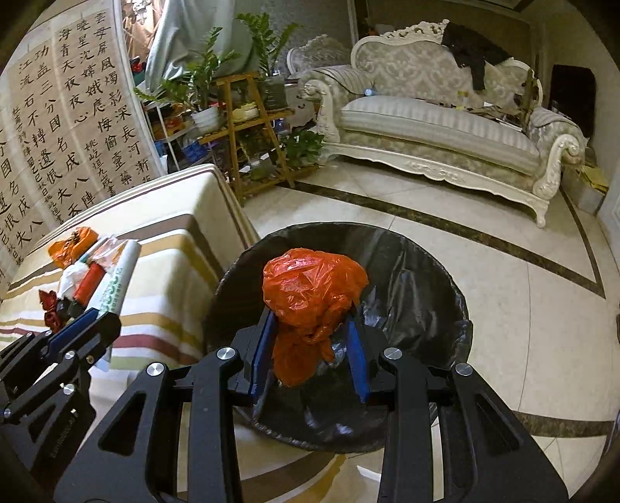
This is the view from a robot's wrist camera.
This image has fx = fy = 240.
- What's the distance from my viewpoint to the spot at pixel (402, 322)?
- 25.5 cm
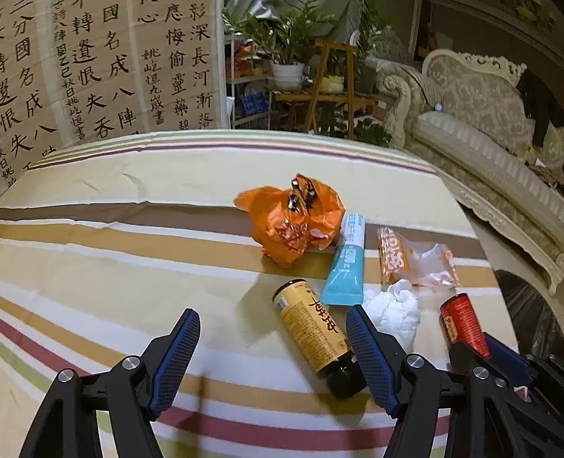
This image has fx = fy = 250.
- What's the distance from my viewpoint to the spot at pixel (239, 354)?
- 12.4 cm
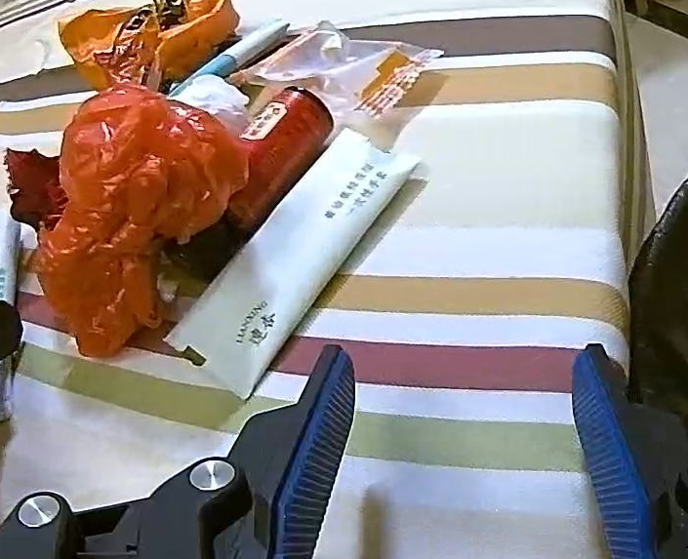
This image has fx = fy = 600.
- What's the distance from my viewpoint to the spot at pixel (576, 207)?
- 16.2 cm
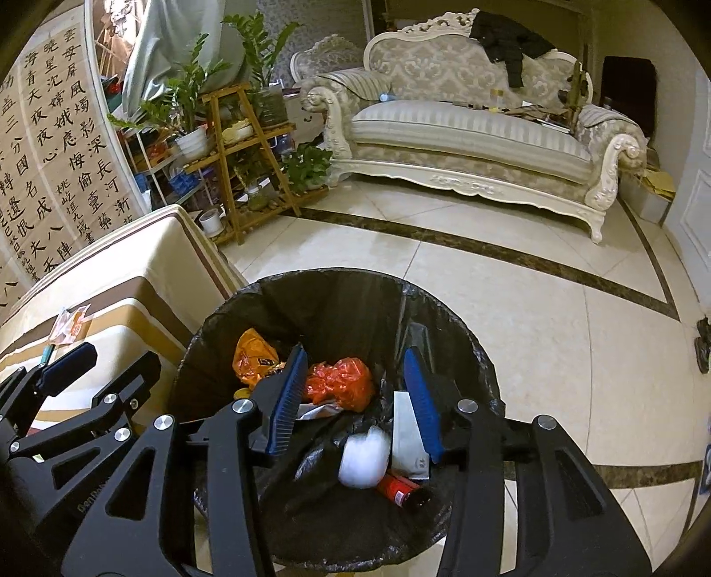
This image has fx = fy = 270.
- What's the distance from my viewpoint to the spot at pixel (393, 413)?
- 22.4 cm
